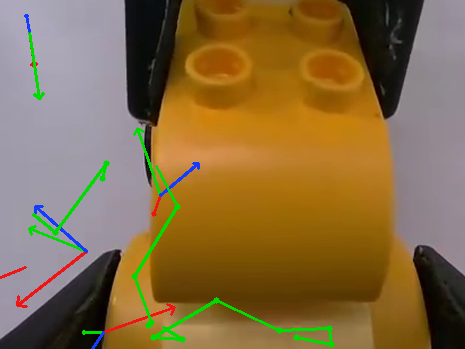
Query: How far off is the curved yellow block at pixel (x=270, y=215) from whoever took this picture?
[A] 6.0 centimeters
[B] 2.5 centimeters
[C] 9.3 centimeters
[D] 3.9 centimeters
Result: [A]
